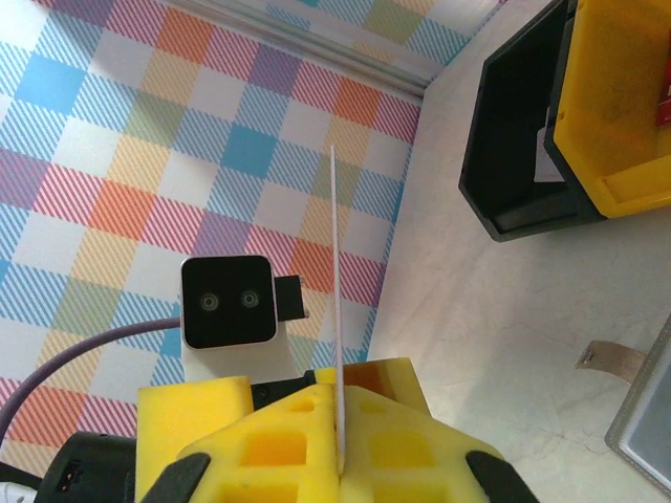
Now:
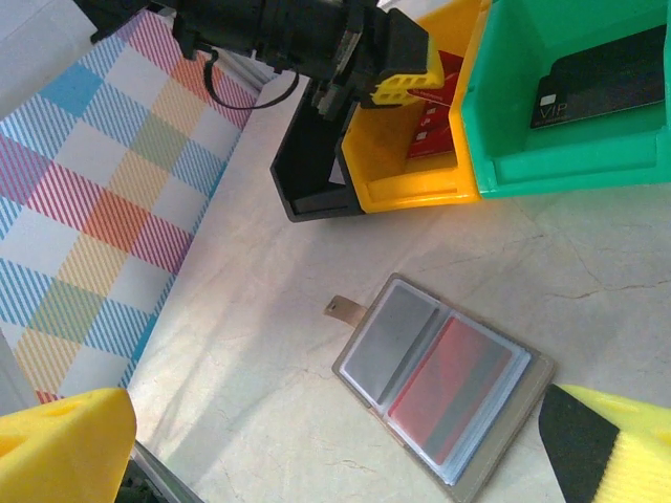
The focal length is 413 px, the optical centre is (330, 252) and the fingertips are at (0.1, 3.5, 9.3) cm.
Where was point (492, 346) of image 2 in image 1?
out of view
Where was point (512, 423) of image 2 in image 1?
out of view
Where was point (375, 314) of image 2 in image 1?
[665, 365]
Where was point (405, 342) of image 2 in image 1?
out of view
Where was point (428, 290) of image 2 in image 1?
out of view
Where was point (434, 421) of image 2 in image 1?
out of view
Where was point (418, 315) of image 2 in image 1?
out of view
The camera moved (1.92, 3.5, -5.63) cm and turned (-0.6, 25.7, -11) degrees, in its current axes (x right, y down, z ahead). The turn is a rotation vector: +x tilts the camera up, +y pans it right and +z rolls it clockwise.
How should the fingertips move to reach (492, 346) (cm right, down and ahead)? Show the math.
Match in image 1: out of view, so can't triangulate
Depth: about 26.8 cm
Right of the camera = (x - centre x) * depth / focal length = (492 - 330) * 26.8 / 413 = 10.5 cm
Down from the camera = (y - centre y) * depth / focal length = (346 - 252) * 26.8 / 413 = 6.1 cm
Offset = (right, down, depth) - fingertips = (10.5, 6.1, 26.8) - (0.1, 3.5, 9.3) = (10.4, 2.6, 17.5) cm
Would the fingertips close on that exact spot? no
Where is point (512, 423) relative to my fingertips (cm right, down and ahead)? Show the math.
Match in image 1: out of view, so can't triangulate
Depth: about 24.0 cm
Right of the camera = (x - centre x) * depth / focal length = (512 - 330) * 24.0 / 413 = 10.6 cm
Down from the camera = (y - centre y) * depth / focal length = (423 - 252) * 24.0 / 413 = 9.9 cm
Offset = (right, down, depth) - fingertips = (10.6, 9.9, 24.0) - (0.1, 3.5, 9.3) = (10.5, 6.4, 14.7) cm
Would the fingertips close on that exact spot? no
